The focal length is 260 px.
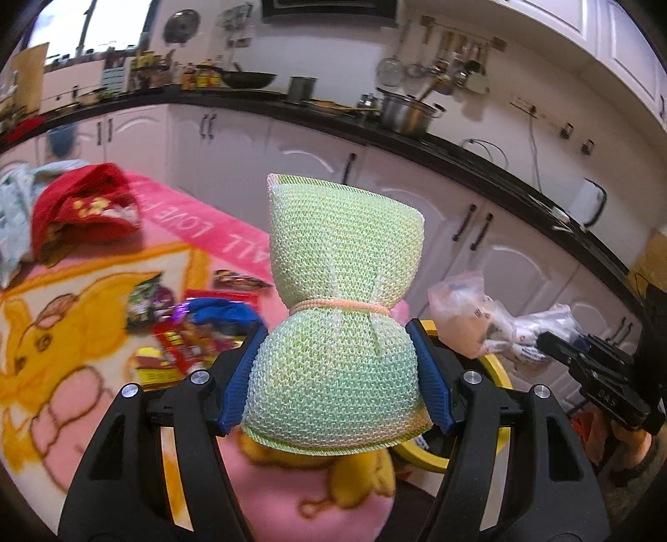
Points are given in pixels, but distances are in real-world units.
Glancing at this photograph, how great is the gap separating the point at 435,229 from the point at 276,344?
2.436 ft

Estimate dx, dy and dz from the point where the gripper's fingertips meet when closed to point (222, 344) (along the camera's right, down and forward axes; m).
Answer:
(-0.097, 0.035, 0.073)

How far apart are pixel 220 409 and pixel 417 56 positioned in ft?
4.64

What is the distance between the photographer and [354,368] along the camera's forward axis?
85 millimetres

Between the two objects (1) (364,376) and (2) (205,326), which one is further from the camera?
(2) (205,326)

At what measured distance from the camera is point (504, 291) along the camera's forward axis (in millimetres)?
696

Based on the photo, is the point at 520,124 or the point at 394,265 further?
the point at 520,124

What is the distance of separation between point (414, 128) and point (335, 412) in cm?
108.2

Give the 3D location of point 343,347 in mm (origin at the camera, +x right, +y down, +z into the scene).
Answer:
(4, 30, 88)

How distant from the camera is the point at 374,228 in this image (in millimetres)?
110

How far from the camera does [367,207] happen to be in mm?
112

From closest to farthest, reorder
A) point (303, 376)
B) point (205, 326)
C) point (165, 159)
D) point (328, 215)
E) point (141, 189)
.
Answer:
point (303, 376)
point (328, 215)
point (205, 326)
point (141, 189)
point (165, 159)

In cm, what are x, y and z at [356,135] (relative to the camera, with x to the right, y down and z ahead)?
(7.0, -39.6, 71.2)

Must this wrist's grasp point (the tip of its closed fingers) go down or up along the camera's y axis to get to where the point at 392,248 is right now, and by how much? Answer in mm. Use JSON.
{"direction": "up", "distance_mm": 42}

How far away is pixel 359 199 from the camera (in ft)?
0.37

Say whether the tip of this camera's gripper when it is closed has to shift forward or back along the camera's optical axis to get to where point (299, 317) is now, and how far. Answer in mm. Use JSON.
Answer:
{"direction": "back", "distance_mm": 34}

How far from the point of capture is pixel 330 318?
9.4 cm

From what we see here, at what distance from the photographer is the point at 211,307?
202 millimetres

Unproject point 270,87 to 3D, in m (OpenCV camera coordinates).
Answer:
(-0.363, -1.030, 1.199)

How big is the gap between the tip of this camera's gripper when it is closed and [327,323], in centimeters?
4.0

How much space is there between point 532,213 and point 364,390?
29.12 inches

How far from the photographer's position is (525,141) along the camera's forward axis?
0.84 meters

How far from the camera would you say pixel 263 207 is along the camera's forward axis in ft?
3.42

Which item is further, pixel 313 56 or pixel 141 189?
pixel 313 56

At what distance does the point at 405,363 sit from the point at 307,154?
0.86 meters

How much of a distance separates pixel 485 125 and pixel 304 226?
1259 mm

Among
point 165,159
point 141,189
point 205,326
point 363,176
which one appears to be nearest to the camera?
point 205,326
